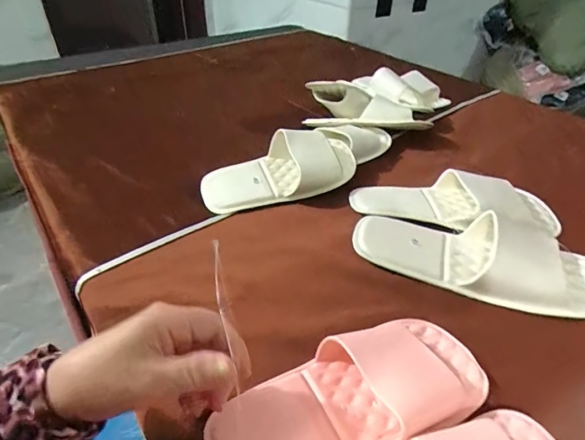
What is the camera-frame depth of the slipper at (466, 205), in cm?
52.0
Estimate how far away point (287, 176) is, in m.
0.529
